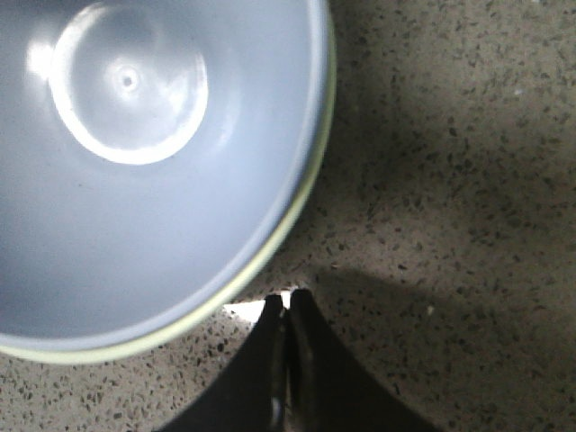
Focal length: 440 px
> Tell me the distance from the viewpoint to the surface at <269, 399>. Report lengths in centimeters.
6.8 centimeters
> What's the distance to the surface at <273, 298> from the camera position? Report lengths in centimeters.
10.8 centimeters
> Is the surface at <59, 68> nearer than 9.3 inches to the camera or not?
yes
